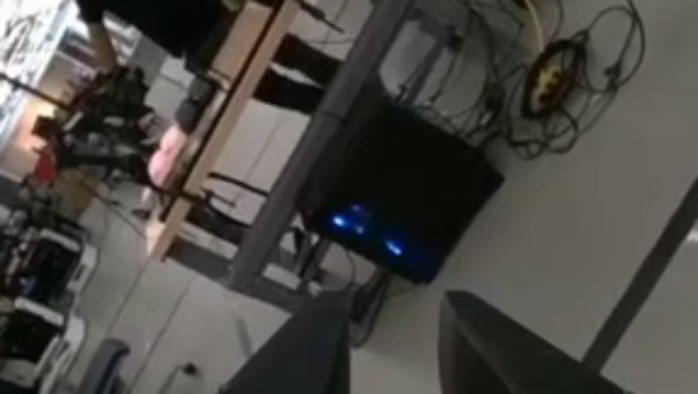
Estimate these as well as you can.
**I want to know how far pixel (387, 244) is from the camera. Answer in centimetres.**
Roughly 262.9 centimetres.

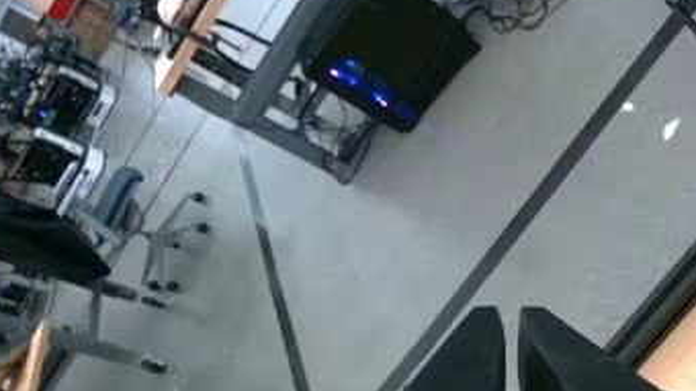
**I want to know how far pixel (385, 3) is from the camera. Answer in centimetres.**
Roughly 238.7 centimetres.

